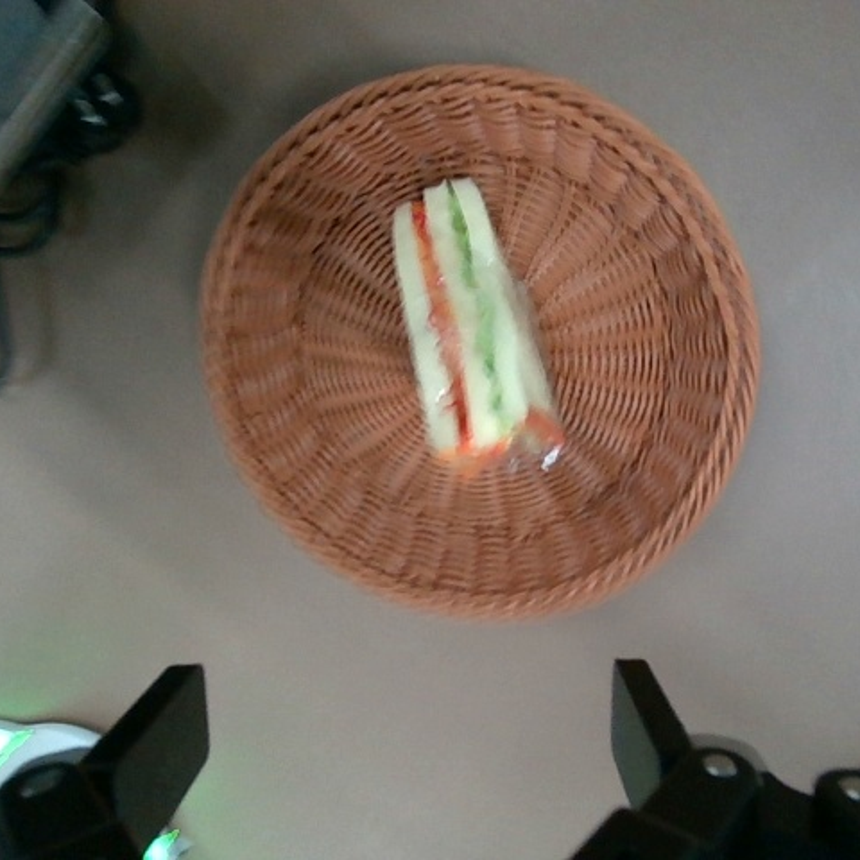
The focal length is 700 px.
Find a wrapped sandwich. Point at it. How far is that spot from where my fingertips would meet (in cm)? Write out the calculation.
Where the fingertips would meet: pixel (449, 662), depth ≈ 16.3 cm
Wrapped sandwich: pixel (470, 323), depth ≈ 31.2 cm
Ahead = object depth - fingertip depth = 31.2 - 16.3 = 14.9 cm
Right of the fingertips ≈ -0.2 cm
Down from the fingertips ≈ -10.4 cm
Distance = √(ahead² + right² + down²) = √(14.9² + (-0.2)² + (-10.4)²) = 18.2 cm
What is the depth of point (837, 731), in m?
0.468
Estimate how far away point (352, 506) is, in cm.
42.4
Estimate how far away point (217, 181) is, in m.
0.397
